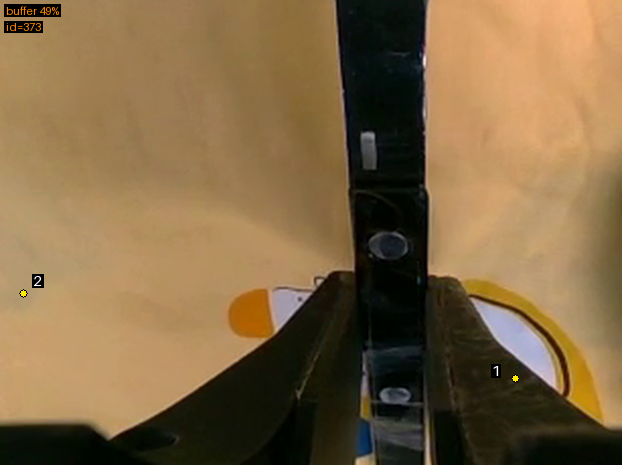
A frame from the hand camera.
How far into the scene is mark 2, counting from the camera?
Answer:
180 mm
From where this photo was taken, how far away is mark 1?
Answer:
90 mm
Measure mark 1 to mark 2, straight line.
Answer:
124 mm
